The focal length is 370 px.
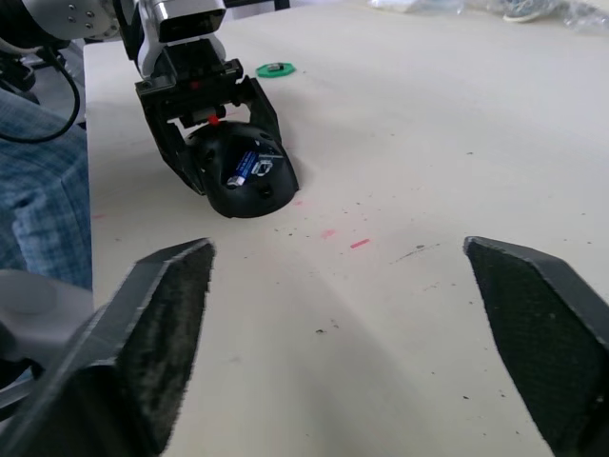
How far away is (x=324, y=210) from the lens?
0.761 ft

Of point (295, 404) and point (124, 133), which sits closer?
point (295, 404)

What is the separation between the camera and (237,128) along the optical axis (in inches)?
9.88

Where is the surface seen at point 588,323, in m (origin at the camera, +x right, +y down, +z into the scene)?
(0.047, 0.017, 0.061)

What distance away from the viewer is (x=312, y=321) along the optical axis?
166mm

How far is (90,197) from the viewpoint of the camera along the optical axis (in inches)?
10.55

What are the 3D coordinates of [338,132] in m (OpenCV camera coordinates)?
(0.029, -0.076, 0.312)

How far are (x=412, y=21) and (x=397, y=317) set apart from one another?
60.6 cm

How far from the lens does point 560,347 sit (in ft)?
0.216

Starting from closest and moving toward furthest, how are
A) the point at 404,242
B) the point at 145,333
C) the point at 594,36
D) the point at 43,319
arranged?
the point at 145,333, the point at 404,242, the point at 43,319, the point at 594,36

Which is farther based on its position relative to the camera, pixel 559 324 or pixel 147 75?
pixel 147 75

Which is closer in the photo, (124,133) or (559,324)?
(559,324)

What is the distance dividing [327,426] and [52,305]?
1.148 ft

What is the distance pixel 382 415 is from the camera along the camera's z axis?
0.129m

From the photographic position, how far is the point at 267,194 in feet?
0.765

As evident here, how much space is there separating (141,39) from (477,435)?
0.294 meters

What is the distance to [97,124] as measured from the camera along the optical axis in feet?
1.237

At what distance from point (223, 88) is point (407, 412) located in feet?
0.781

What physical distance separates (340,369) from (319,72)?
0.379 m

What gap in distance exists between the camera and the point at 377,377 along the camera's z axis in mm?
141

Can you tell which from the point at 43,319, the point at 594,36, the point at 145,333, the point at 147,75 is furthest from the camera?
the point at 594,36

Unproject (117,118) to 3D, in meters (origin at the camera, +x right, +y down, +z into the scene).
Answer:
(-0.193, -0.109, 0.385)

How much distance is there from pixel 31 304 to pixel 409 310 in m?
0.365
